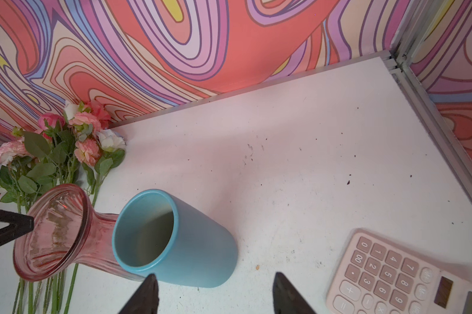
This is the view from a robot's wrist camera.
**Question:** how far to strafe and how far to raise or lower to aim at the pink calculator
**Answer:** 24.5 centimeters right, 16.4 centimeters down

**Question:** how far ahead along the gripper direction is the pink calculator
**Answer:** 9.2 centimeters

